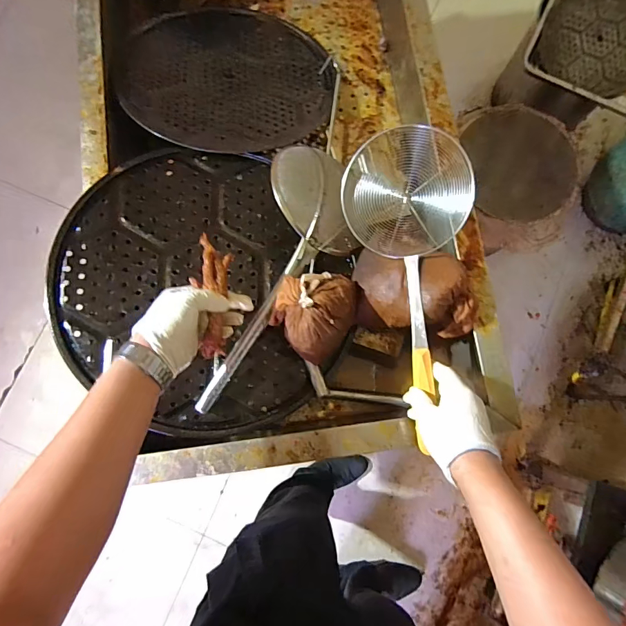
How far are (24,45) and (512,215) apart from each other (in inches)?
79.98

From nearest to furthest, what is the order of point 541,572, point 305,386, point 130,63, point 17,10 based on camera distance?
point 541,572 → point 305,386 → point 130,63 → point 17,10

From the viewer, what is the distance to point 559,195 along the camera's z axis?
3.632ft

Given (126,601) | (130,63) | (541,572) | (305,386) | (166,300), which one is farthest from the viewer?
(126,601)

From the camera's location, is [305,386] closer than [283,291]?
No

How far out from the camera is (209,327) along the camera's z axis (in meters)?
0.517

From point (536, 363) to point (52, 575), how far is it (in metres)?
1.410

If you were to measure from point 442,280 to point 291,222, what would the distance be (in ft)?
0.735

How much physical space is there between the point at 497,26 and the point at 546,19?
0.299 meters

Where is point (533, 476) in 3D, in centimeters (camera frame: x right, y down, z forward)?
(54.9, 40.8, 100.4)

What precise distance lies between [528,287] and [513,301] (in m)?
0.069

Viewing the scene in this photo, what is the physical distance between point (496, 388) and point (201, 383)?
42.5cm

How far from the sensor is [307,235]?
57.7 cm

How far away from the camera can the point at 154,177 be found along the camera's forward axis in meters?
0.645

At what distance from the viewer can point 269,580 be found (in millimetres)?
448

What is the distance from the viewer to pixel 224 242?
640 mm

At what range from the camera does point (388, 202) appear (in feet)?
1.912

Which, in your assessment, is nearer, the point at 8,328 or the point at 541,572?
the point at 541,572

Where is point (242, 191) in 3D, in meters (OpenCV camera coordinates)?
(-0.115, -0.199, 0.661)

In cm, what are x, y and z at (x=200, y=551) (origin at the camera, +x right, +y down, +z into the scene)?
(-34.9, 73.5, 124.2)

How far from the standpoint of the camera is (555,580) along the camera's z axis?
336 mm

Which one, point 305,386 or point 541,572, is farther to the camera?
point 305,386

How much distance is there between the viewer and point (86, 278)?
1.936 ft
